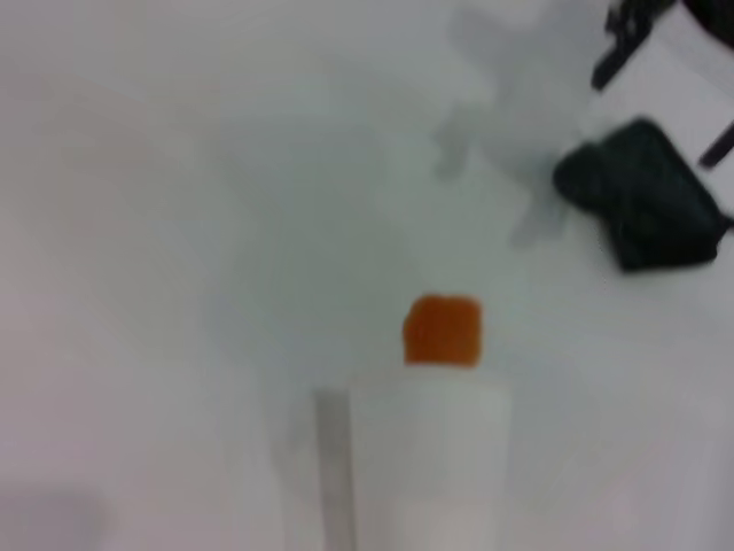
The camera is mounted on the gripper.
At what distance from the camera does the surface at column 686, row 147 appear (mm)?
494 mm
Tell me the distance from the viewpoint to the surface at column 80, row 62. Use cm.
37.6 cm
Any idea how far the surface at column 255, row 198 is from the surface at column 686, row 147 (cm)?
31.4 cm
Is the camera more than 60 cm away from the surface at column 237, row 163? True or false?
False
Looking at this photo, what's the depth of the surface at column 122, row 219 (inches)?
13.3 in
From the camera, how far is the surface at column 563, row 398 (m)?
0.362 m
